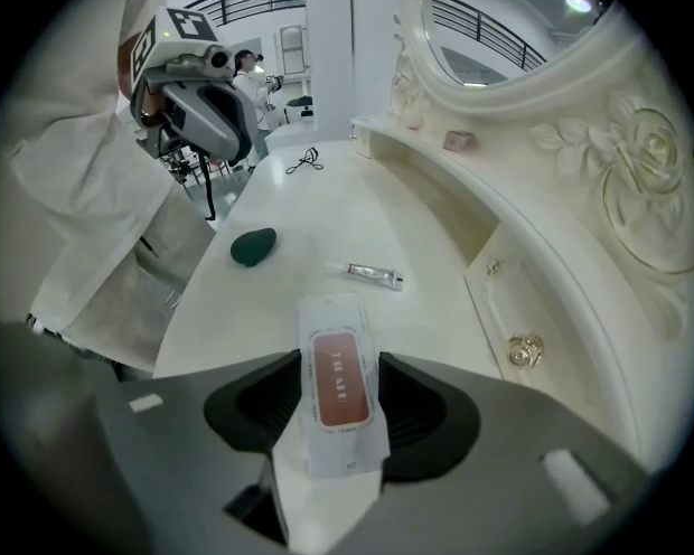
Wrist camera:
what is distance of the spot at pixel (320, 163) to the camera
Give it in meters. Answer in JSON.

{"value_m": 0.362}

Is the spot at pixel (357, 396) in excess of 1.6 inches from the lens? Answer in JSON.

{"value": true}

